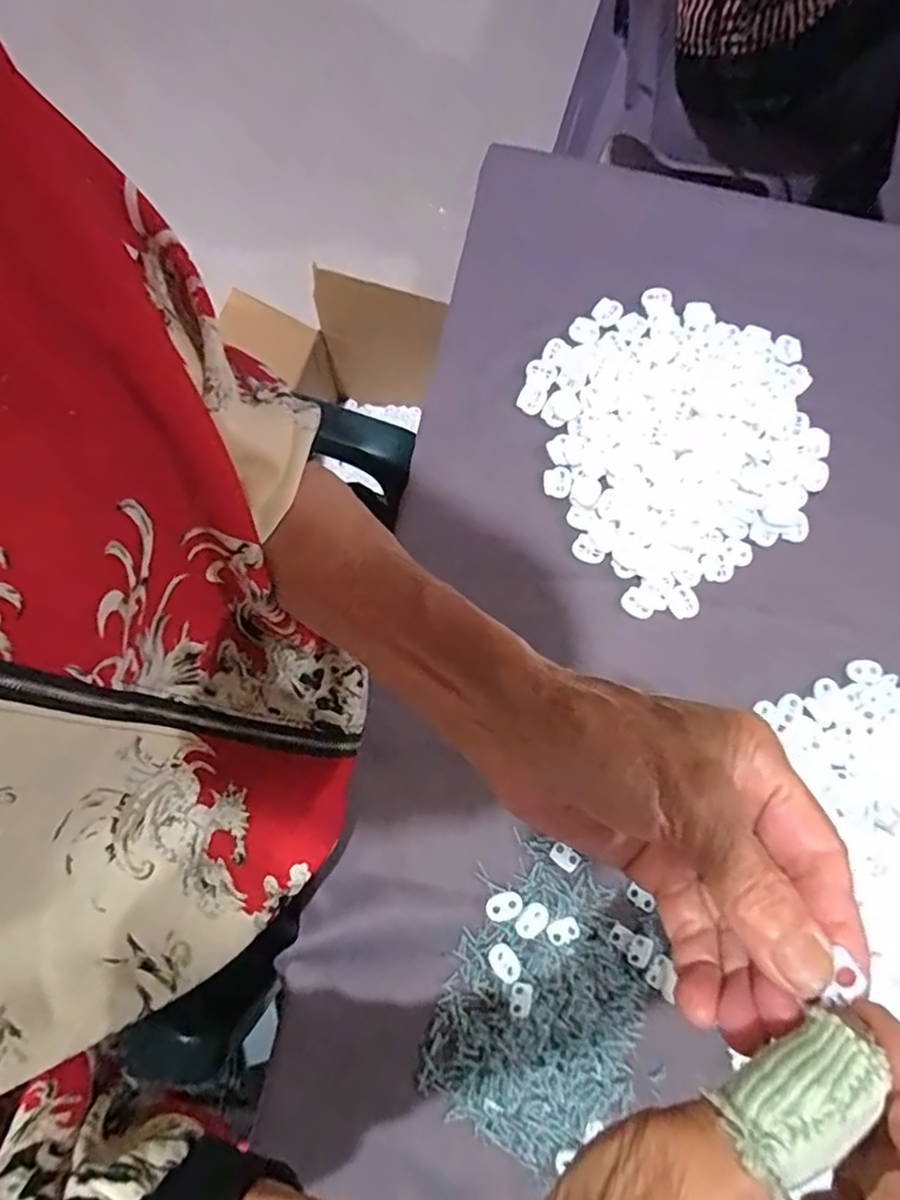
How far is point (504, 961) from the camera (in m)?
0.383
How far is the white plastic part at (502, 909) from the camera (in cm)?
39.4
